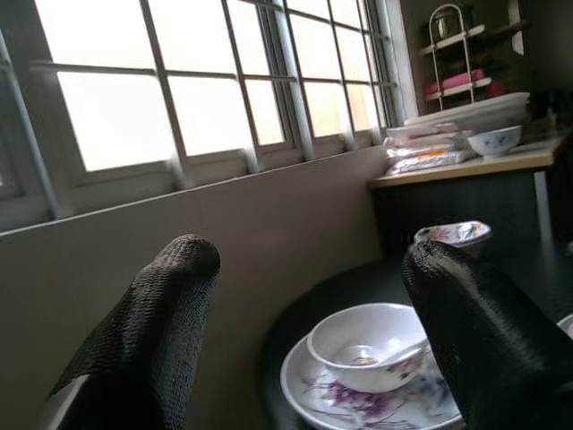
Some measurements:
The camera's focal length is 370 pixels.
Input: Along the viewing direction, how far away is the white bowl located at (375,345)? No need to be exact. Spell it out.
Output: Seventeen inches
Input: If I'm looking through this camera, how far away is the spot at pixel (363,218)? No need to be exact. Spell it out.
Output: Thirty-six inches
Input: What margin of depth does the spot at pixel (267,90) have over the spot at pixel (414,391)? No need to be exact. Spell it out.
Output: Nineteen inches
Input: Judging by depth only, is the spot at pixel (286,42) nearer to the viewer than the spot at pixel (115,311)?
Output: No
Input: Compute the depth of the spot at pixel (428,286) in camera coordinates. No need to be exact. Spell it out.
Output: Three inches
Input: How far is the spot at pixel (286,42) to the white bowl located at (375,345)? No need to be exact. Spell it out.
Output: Twenty-nine inches
